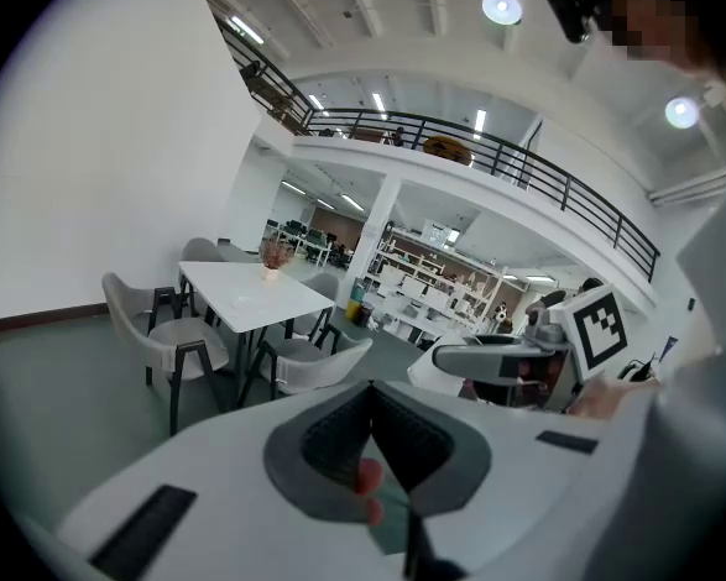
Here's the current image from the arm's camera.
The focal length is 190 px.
**From where the camera stands, is the point at x=330, y=288 or the point at x=275, y=147 closer?**
point at x=330, y=288

**Less than 3.5 ft from the camera: is that where the point at x=473, y=155 is? Return a boolean.**
false

**Give the depth of the point at x=406, y=307 relative to the camera. I need it in feet. Leave out the unit.**
10.3

